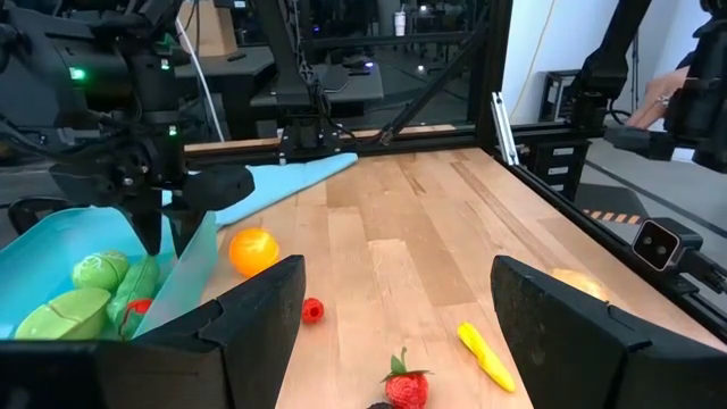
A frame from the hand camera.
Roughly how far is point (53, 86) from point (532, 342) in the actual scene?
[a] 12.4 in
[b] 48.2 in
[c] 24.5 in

a

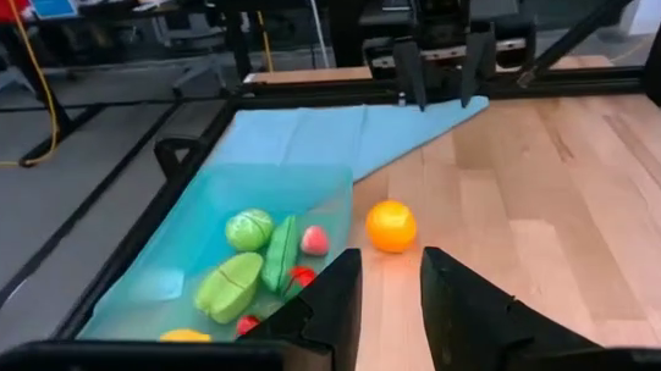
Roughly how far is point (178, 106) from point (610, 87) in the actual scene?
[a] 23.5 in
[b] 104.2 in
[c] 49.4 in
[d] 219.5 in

b

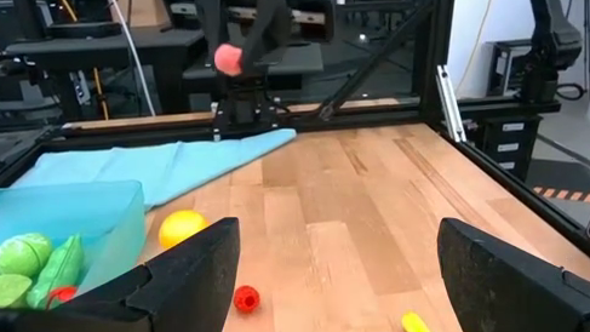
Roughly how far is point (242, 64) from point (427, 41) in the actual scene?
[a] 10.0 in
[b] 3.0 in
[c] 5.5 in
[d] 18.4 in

d

